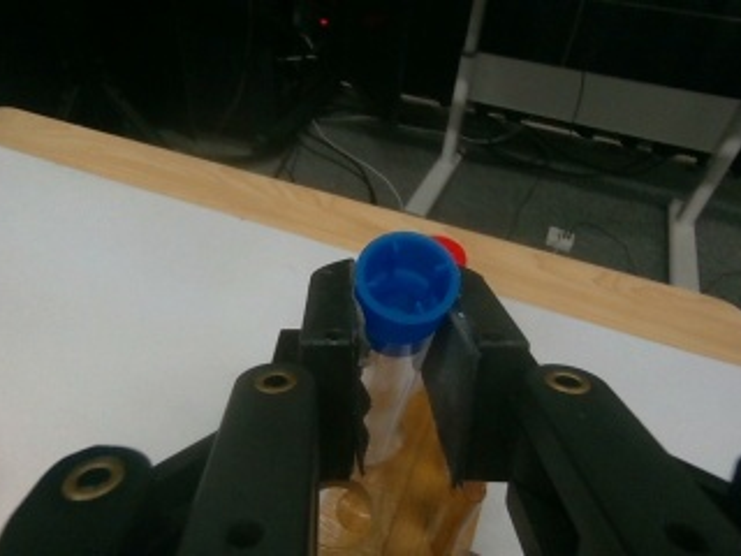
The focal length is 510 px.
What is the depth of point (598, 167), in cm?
184.7
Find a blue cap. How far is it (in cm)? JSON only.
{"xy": [406, 286], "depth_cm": 7.6}
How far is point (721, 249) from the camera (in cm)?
152.0
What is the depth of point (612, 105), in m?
1.476
